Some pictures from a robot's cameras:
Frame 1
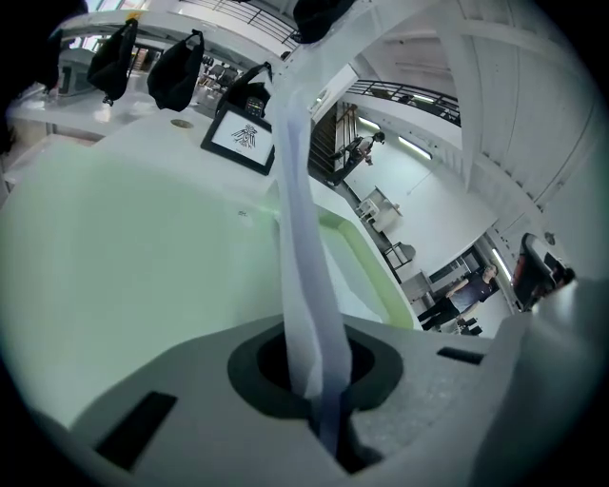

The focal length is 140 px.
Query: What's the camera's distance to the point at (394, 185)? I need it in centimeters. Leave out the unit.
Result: 326.9
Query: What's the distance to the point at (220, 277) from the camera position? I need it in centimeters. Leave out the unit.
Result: 11.8
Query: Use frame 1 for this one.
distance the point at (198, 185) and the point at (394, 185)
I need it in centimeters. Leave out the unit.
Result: 418.7
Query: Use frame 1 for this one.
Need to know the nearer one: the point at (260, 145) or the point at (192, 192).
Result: point at (192, 192)
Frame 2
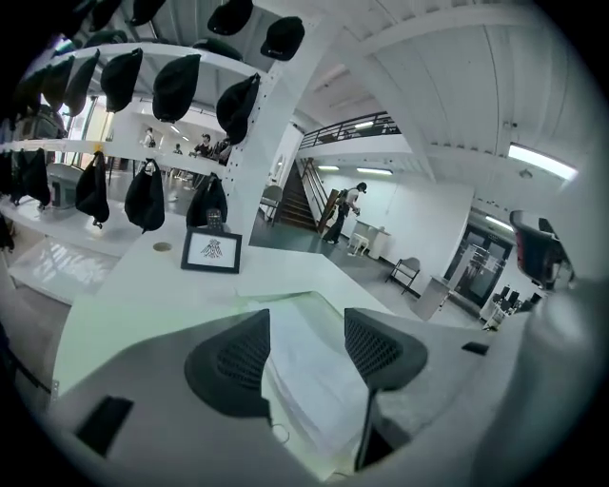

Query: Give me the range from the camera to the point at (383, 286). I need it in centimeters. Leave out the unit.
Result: 261.5
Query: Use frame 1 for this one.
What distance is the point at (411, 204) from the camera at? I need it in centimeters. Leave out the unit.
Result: 295.9
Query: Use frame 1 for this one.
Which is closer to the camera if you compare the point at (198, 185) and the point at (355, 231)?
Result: point at (198, 185)
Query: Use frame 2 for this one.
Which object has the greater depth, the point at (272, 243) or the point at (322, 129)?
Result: point at (322, 129)
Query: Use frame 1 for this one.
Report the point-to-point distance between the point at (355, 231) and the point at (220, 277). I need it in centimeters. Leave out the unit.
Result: 26.6
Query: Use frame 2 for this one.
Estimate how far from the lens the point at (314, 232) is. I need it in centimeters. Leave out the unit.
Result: 361.0
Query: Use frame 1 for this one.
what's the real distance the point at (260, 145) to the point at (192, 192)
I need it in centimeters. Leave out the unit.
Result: 19.9
